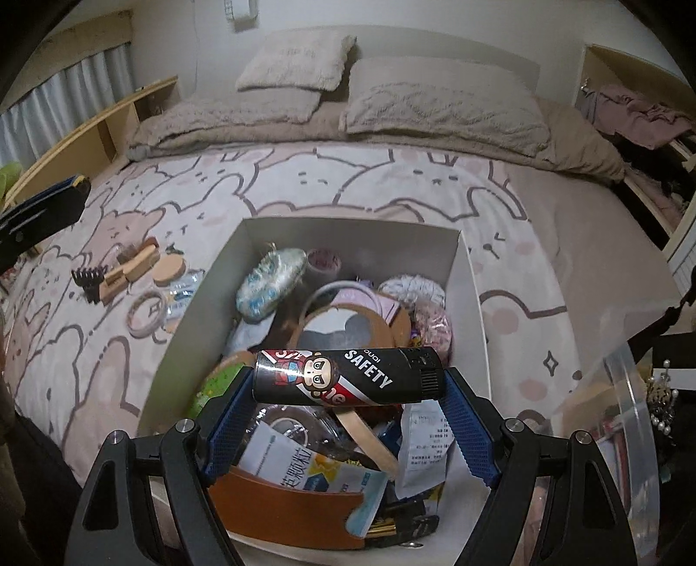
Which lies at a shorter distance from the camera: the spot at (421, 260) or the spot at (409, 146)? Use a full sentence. Measured from the camera, the closer of the spot at (421, 260) and the spot at (409, 146) is the spot at (421, 260).
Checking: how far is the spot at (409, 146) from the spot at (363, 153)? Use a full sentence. The spot at (409, 146) and the spot at (363, 153) sit about 14.4 cm from each other.
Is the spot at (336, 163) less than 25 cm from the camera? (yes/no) no
